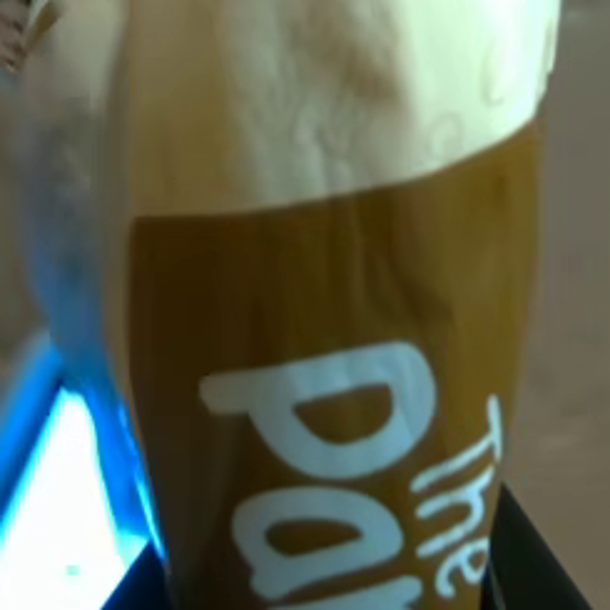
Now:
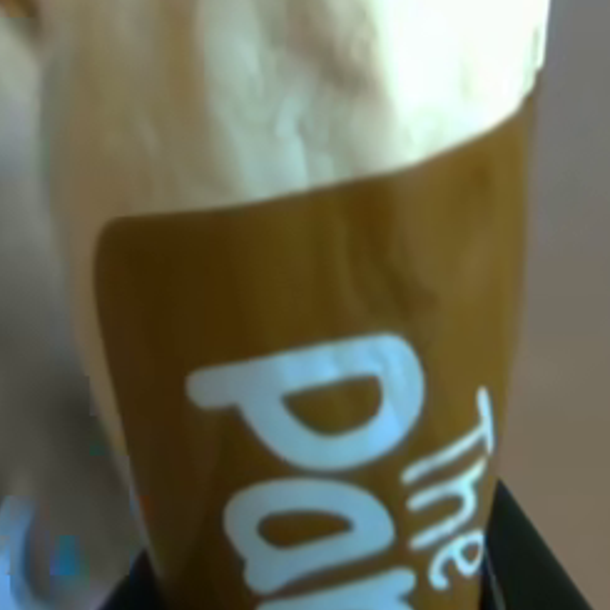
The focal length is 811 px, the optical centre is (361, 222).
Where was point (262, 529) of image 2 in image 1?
moved
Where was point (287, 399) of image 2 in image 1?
moved
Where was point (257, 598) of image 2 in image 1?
moved
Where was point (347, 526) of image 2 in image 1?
moved
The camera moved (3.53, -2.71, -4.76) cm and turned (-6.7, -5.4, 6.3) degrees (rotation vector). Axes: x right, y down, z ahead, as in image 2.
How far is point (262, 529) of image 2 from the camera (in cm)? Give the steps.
Same point in image 1: it moved, so can't triangulate
Depth by eye ≈ 6.2 cm
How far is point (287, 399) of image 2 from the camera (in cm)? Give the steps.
Same point in image 1: it moved, so can't triangulate
Depth by eye ≈ 6.0 cm
